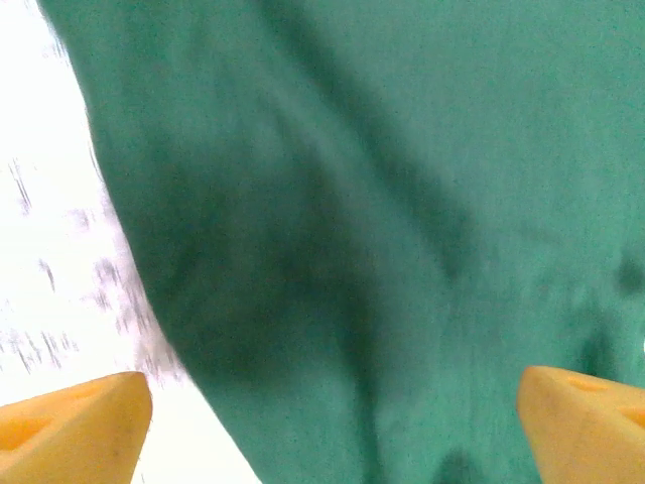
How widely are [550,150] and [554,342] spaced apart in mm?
92

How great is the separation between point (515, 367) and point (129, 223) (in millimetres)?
174

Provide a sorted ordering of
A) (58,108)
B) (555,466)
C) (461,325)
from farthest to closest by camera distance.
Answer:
(461,325), (58,108), (555,466)

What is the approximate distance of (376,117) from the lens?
0.172m

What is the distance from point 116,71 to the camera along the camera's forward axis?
5.89 inches

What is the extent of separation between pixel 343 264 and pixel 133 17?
12.8cm

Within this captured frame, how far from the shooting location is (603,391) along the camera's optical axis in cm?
7.5

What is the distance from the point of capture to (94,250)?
14.4cm

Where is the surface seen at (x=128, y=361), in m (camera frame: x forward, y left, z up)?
(0.143, 0.073, -0.044)

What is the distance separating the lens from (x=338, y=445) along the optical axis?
0.515 feet

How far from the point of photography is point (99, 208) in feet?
0.476

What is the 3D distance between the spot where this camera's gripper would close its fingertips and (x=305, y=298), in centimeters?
6.6

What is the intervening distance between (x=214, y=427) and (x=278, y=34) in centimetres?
15.9

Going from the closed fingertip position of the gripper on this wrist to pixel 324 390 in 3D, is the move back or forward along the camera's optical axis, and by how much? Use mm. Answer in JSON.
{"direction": "forward", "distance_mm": 64}

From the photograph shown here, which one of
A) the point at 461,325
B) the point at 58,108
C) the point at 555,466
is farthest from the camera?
the point at 461,325

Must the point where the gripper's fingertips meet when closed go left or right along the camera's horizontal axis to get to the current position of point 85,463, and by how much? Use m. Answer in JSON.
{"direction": "left", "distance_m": 0.046}

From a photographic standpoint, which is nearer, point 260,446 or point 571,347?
point 260,446

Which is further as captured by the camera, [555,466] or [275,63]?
[275,63]

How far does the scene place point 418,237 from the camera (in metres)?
0.171

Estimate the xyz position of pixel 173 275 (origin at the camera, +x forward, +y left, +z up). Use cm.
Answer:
(14.9, 5.8, -1.3)

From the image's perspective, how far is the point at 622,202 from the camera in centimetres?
19.7

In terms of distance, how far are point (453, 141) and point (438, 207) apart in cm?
3.2

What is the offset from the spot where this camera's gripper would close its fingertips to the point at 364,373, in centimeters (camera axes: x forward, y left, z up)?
(6.8, -1.4, -2.0)

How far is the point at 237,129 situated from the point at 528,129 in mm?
138

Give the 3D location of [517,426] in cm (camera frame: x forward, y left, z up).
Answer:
(17.4, -8.6, -8.2)

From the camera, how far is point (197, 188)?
0.501ft
